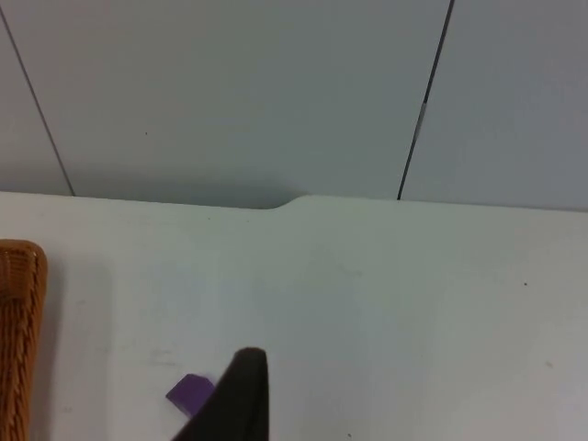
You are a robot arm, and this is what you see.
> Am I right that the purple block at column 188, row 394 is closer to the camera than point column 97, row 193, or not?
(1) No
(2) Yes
(2) Yes
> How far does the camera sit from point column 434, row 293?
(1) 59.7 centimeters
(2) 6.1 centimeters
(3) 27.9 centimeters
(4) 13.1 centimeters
(1) 59.7 centimeters
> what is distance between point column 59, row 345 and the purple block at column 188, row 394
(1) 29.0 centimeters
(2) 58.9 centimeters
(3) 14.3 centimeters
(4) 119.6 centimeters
(3) 14.3 centimeters
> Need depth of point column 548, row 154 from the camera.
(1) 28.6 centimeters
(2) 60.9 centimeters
(2) 60.9 centimeters
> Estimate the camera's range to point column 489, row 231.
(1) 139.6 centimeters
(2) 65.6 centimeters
(2) 65.6 centimeters
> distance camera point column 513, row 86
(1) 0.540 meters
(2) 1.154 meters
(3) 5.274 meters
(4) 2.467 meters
(1) 0.540 meters
